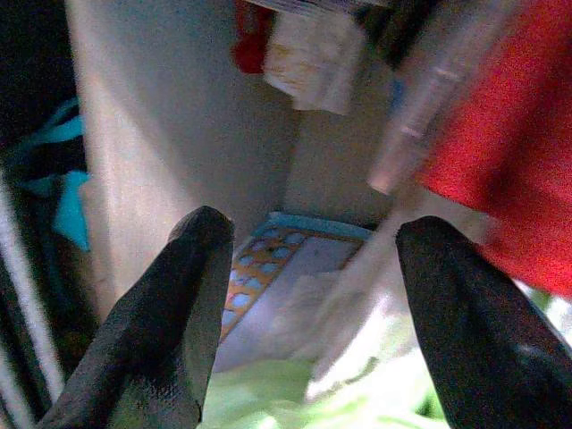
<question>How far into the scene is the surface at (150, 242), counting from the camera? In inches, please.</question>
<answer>around 18.0 in</answer>
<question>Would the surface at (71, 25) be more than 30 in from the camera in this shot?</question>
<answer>nope</answer>
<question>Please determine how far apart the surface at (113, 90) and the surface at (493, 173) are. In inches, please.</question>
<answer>around 13.2 in</answer>
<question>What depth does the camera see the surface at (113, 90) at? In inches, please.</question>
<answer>around 12.8 in</answer>
